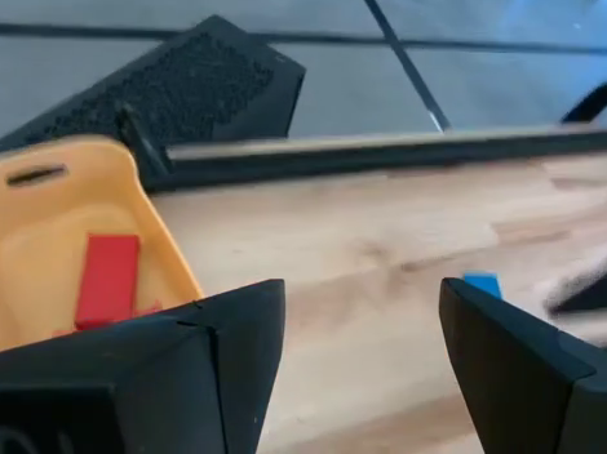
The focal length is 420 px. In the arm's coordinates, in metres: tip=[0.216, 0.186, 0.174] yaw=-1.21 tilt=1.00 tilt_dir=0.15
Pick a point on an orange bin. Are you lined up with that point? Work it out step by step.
Orange bin: pixel (17, 208)
Spot straight below the gripper: (251, 424)
Offset right in the picture ≈ -0.162 m
Offset up in the picture ≈ 0.112 m
Picture right, in the arm's axes = (cos(yaw), sin(yaw)) = (cos(-1.21), sin(-1.21)) = (0.353, -0.936)
Picture up, in the arm's axes = (-sin(yaw), cos(yaw)) = (0.936, 0.353)
Move = offset right · picture right + offset up · picture up = -0.162 · (0.353, -0.936) + 0.112 · (0.936, 0.353) = (0.048, 0.191) m
Goal = tip + move = (0.216, 0.186) + (0.048, 0.191) = (0.264, 0.377) m
Length of the move = √(0.048² + 0.191²) = 0.197 m
Lined up (within 0.02 m)? 0.197 ≥ 0.02, so no
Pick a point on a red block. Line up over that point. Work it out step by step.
Red block: pixel (111, 254)
Spot straight below the gripper: (251, 424)
Offset right in the picture ≈ -0.101 m
Offset up in the picture ≈ 0.092 m
Picture right, in the arm's axes = (cos(yaw), sin(yaw)) = (cos(-1.21), sin(-1.21)) = (0.353, -0.936)
Picture up, in the arm's axes = (-sin(yaw), cos(yaw)) = (0.936, 0.353)
Move = offset right · picture right + offset up · picture up = -0.101 · (0.353, -0.936) + 0.092 · (0.936, 0.353) = (0.050, 0.127) m
Goal = tip + move = (0.216, 0.186) + (0.050, 0.127) = (0.266, 0.313) m
Length of the move = √(0.050² + 0.127²) = 0.136 m
Lined up before the move (within 0.02 m)? 0.136 ≥ 0.02, so no
